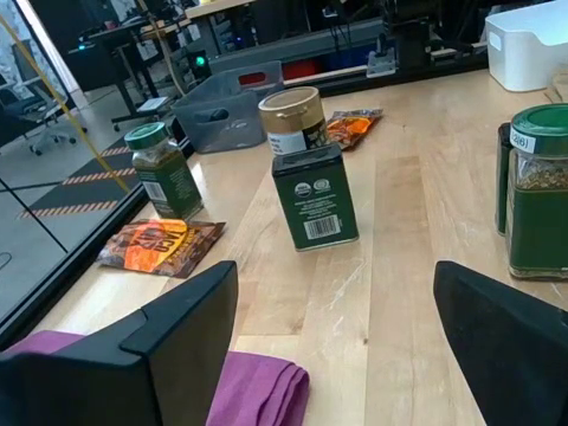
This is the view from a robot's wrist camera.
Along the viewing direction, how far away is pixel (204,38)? 95.0 inches
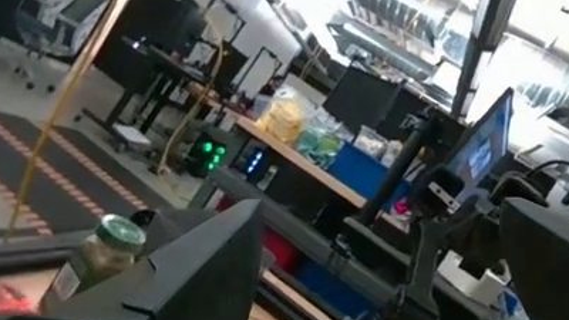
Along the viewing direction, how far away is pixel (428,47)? 184.2 inches
